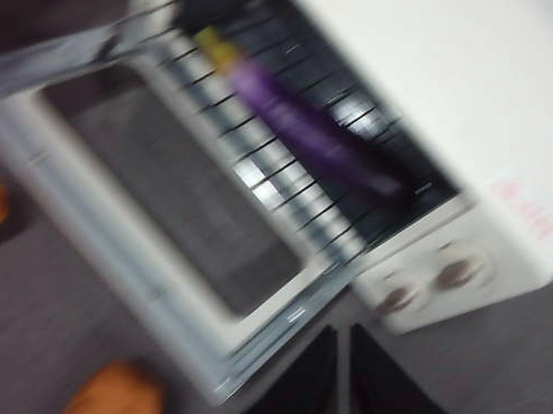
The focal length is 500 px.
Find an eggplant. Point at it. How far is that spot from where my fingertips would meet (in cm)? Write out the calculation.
Where the fingertips would meet: at (344, 340), depth ≈ 12.3 cm
Eggplant: at (325, 147), depth ≈ 43.0 cm
Ahead = object depth - fingertip depth = 43.0 - 12.3 = 30.7 cm
Right of the fingertips ≈ -1.4 cm
Down from the fingertips ≈ -9.3 cm
Total distance = √(ahead² + right² + down²) = √(30.7² + (-1.4)² + (-9.3)²) = 32.1 cm
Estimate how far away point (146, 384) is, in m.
0.329
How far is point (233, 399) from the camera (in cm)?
38.9
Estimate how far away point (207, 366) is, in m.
0.382
